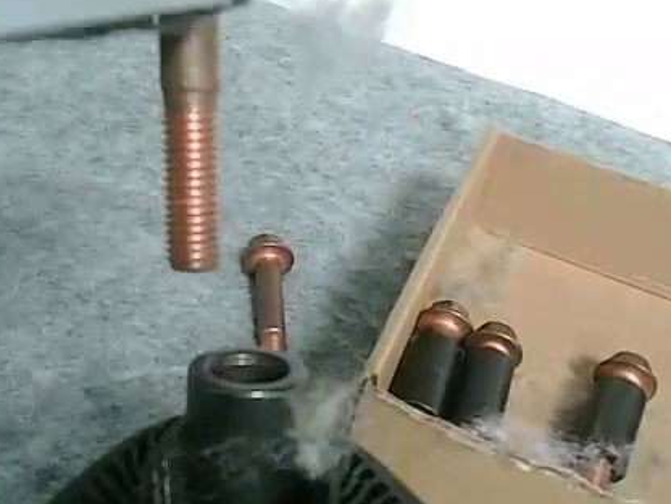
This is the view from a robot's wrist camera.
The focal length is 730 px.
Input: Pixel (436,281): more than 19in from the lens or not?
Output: no
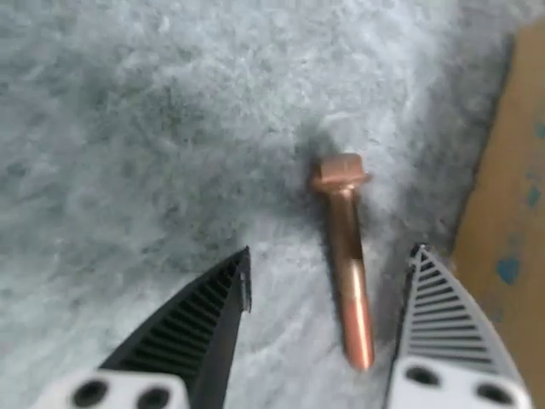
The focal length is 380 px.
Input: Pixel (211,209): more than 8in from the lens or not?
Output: no
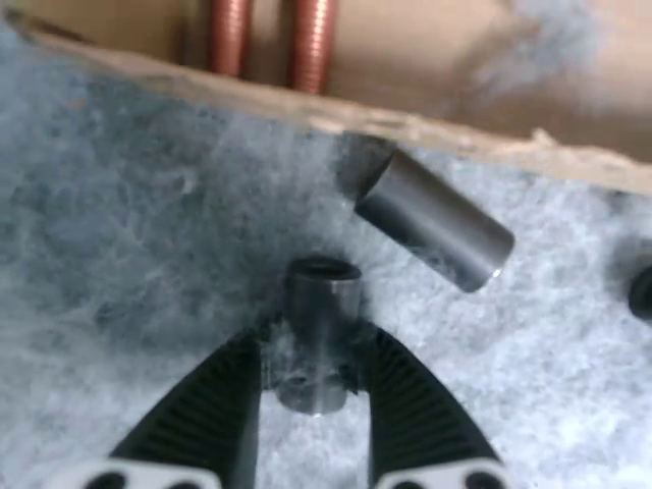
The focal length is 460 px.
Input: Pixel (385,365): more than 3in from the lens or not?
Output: yes
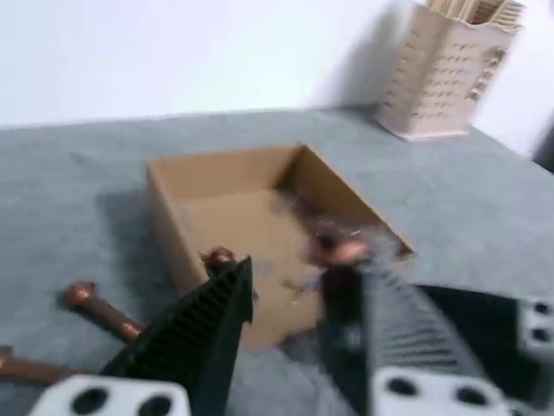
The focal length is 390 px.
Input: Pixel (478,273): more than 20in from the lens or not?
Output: no
